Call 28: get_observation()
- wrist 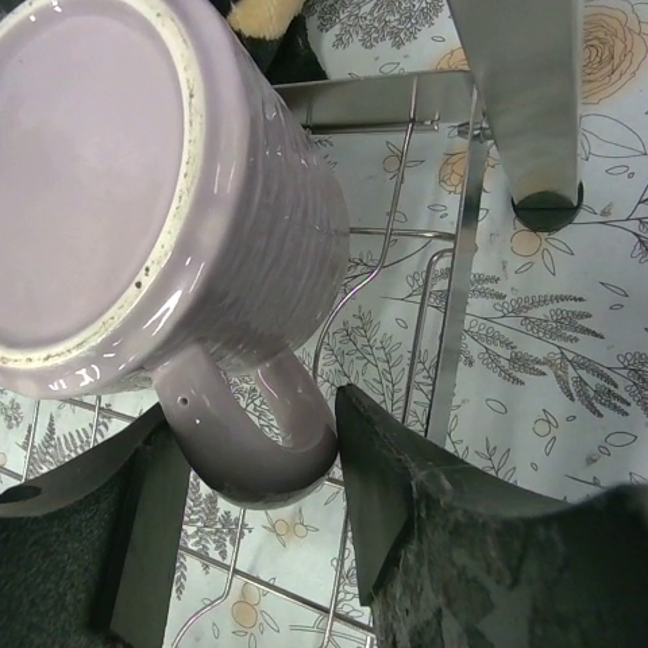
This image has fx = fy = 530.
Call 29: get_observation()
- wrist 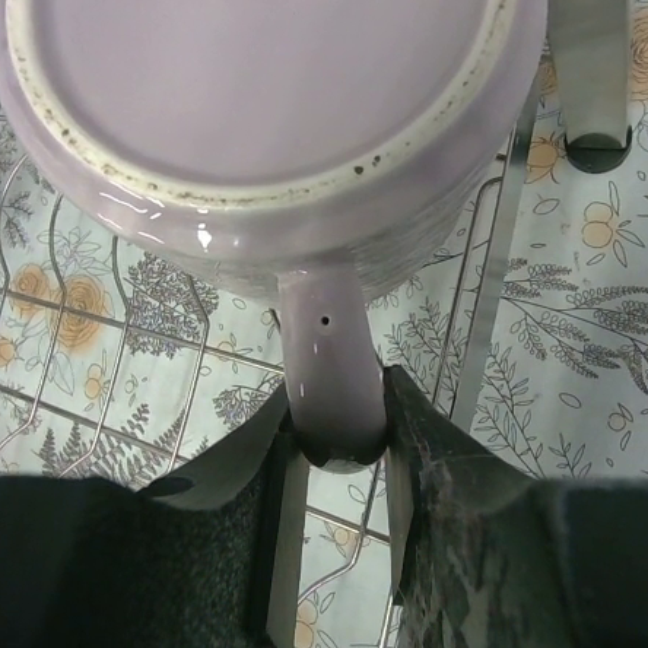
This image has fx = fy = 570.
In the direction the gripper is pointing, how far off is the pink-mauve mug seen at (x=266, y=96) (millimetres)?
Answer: 5 millimeters.
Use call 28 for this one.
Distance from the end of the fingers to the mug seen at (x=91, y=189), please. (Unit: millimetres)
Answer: 71 millimeters.
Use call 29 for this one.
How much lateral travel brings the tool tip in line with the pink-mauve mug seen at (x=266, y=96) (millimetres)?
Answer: 13 millimeters to the left.
